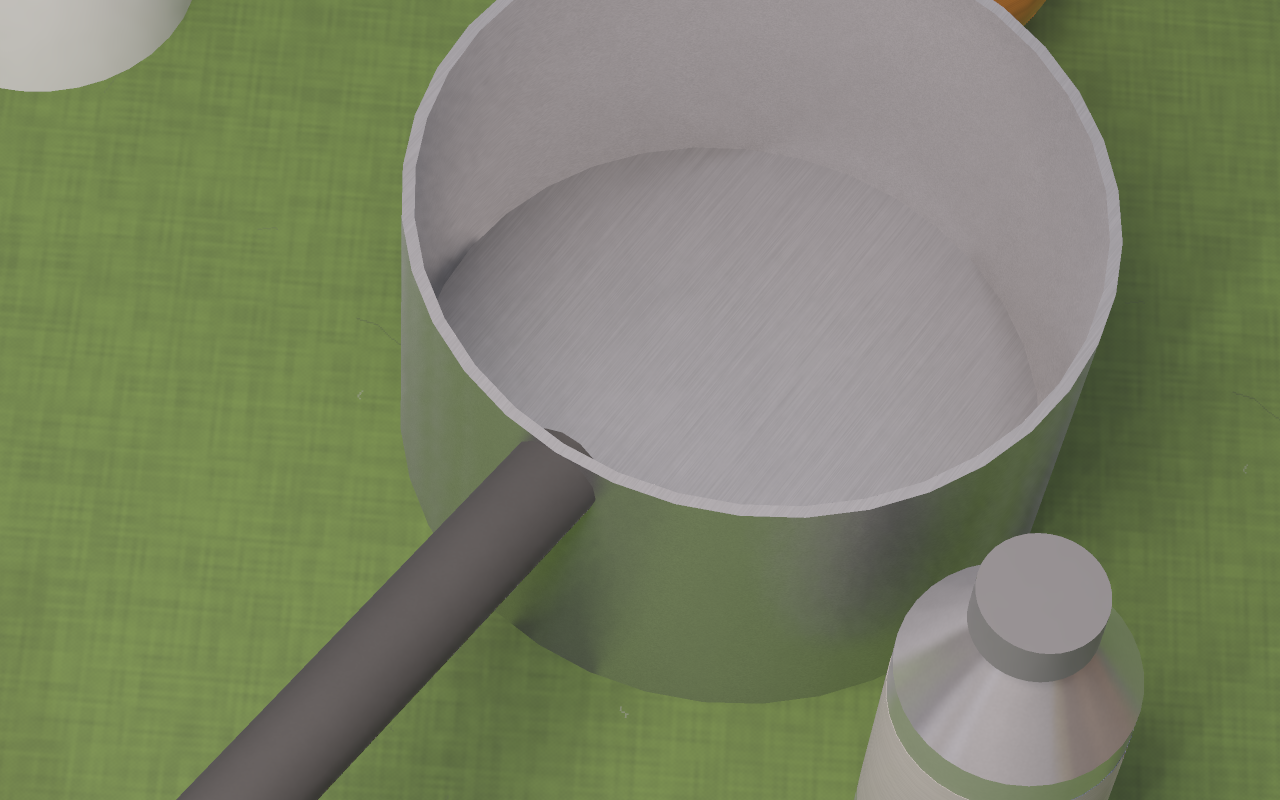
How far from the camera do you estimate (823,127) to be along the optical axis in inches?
44.65

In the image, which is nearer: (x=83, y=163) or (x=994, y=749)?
(x=994, y=749)

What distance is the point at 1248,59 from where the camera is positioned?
118.1 cm

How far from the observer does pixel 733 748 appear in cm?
106.0

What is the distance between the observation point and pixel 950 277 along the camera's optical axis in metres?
1.13

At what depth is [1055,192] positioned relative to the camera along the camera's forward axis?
1076mm

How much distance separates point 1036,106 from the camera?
1.07 metres

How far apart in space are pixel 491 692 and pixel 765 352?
0.12 meters

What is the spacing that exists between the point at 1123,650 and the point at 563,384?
19.1 centimetres

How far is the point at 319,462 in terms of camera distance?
1094 millimetres

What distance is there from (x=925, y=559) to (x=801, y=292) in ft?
0.40

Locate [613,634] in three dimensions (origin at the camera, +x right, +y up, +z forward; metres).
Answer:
(-0.006, -0.056, 1.048)

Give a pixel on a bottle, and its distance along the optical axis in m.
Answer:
(1008, 683), 0.958 m

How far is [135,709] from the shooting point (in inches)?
41.49

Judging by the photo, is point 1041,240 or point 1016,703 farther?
point 1041,240

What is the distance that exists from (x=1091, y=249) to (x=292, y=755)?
24.9cm

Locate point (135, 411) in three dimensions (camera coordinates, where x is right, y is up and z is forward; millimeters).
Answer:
(-126, -3, 1097)
